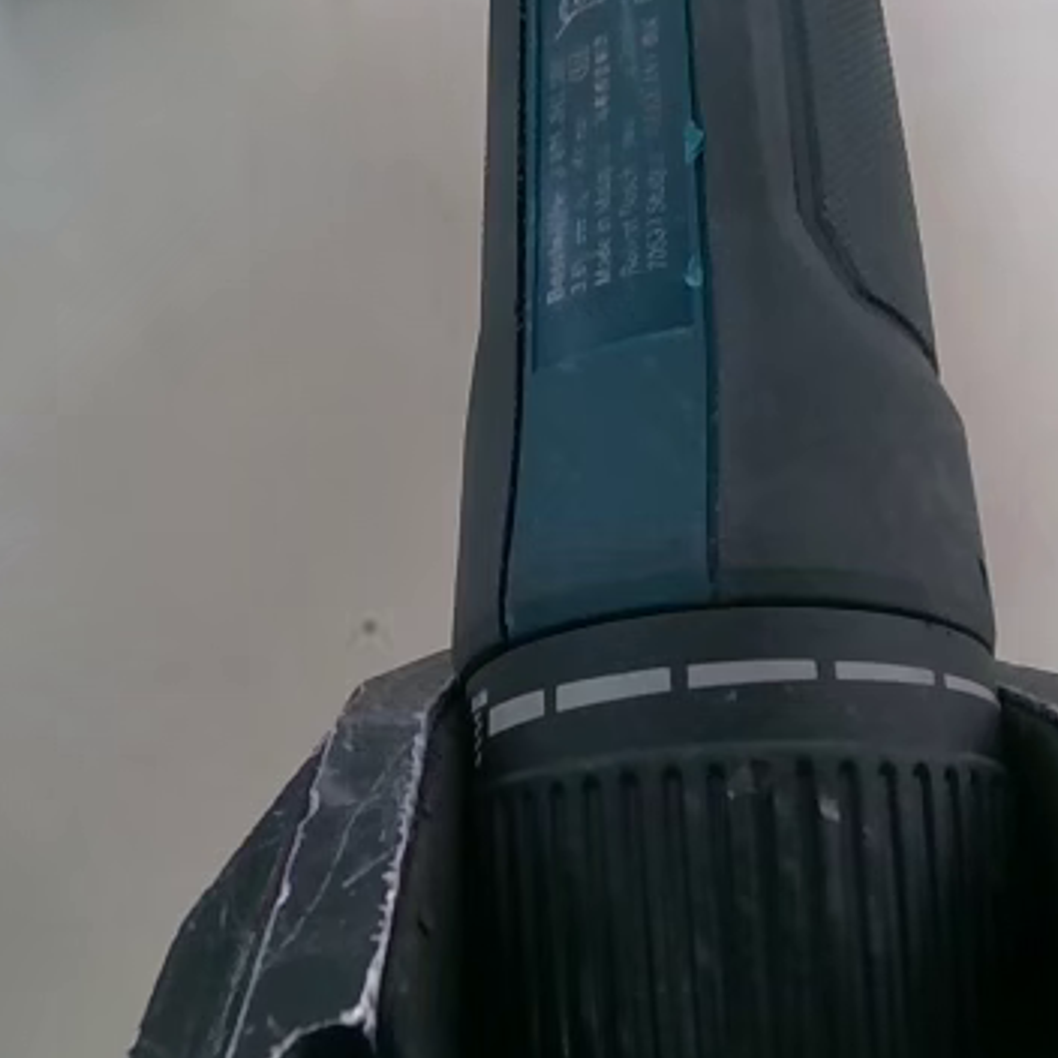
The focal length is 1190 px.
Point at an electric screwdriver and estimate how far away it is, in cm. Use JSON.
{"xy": [749, 981], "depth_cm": 6.6}
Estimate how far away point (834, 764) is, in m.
0.07
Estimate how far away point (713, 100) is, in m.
0.09
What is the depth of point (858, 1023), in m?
0.07
